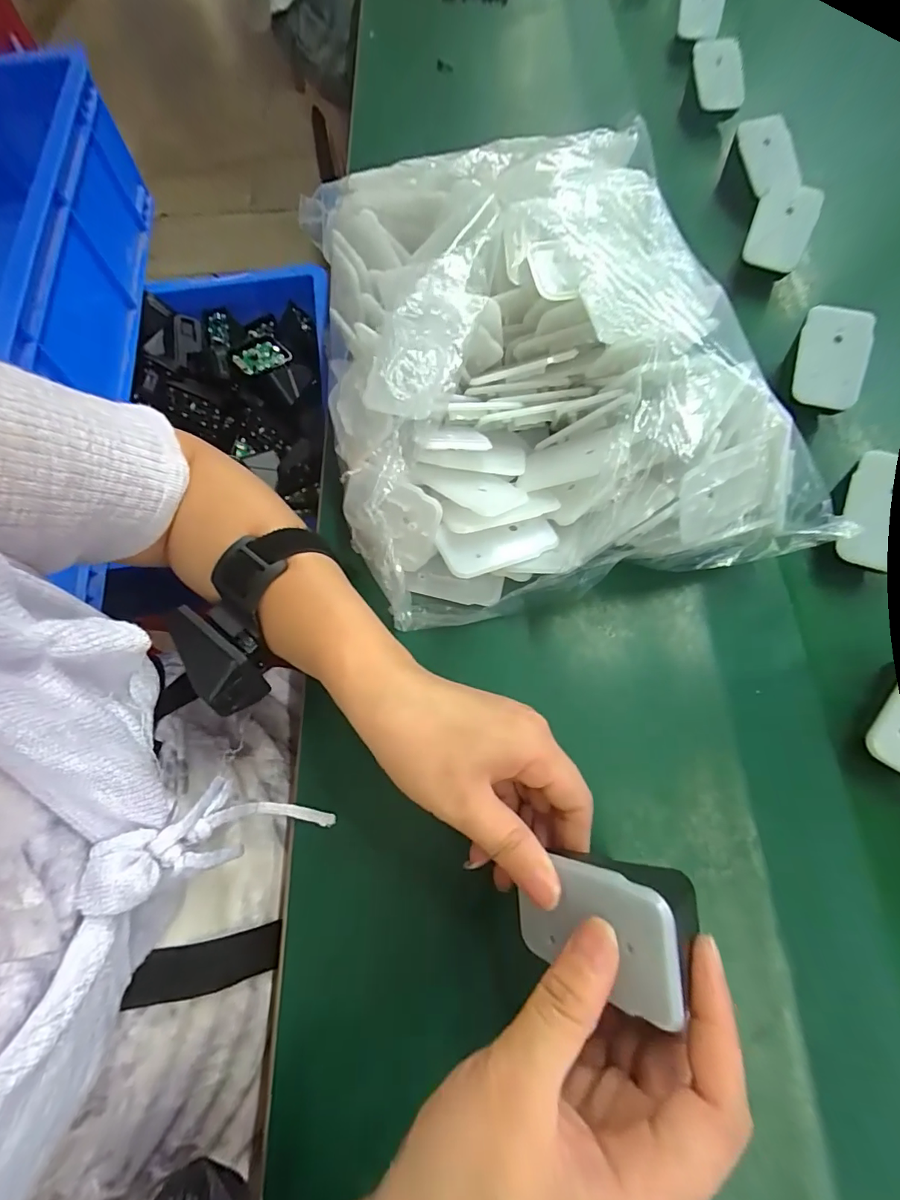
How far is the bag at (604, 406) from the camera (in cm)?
29.3
